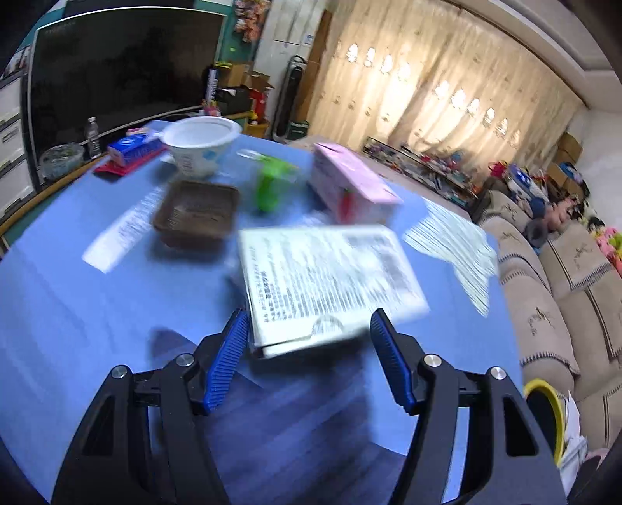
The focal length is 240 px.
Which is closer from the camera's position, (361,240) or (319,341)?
(319,341)

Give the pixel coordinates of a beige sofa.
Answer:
(544, 295)

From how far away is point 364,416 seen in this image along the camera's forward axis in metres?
0.13

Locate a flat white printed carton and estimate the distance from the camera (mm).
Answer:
(326, 280), 132 mm

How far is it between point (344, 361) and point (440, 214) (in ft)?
0.89

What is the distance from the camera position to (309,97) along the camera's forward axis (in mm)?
2283

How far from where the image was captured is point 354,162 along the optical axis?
0.24 m

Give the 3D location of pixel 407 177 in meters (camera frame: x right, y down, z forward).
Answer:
(0.959, -0.746, 2.106)

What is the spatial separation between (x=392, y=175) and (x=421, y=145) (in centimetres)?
73.2

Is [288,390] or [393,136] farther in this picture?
[393,136]

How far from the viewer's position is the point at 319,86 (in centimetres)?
224.6

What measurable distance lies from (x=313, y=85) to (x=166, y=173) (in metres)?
2.67

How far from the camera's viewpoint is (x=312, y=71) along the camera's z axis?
2.04 meters

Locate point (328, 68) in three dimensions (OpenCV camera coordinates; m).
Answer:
(0.212, -2.082, 2.086)

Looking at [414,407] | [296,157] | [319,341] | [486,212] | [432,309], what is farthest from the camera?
[486,212]

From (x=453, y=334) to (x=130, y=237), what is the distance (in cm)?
31.7

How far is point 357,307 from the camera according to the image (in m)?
0.13

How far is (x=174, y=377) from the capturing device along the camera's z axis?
6.2cm

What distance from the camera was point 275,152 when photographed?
320 mm
